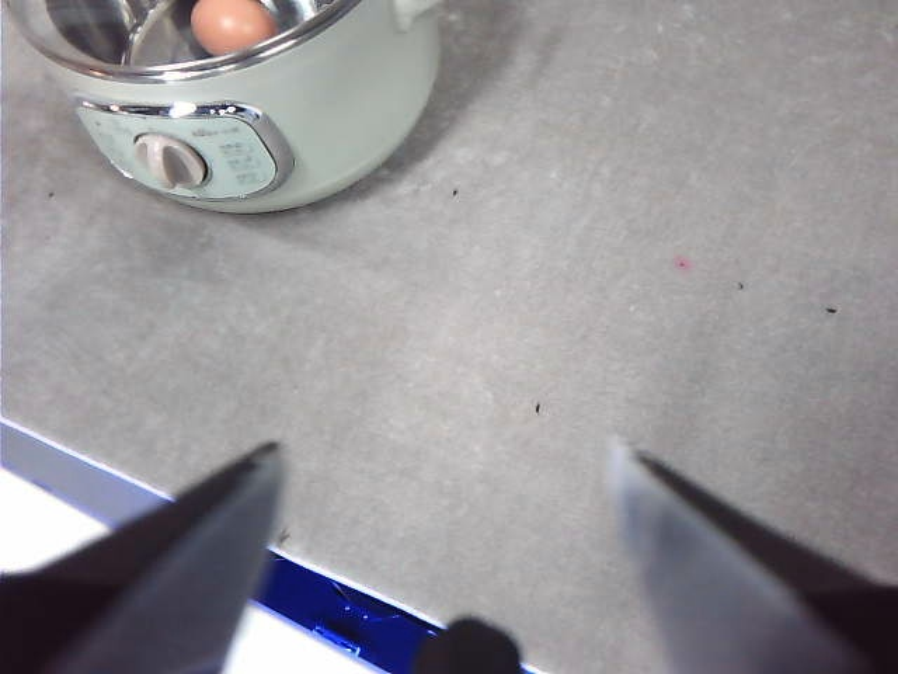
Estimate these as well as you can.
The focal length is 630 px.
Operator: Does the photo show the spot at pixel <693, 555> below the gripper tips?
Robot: yes
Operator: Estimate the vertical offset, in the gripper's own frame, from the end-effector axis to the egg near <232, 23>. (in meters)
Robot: up by 0.112 m
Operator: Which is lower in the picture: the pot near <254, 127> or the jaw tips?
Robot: the jaw tips
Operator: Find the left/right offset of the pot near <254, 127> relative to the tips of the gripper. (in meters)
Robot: left by 0.112 m
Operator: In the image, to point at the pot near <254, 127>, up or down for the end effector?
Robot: up
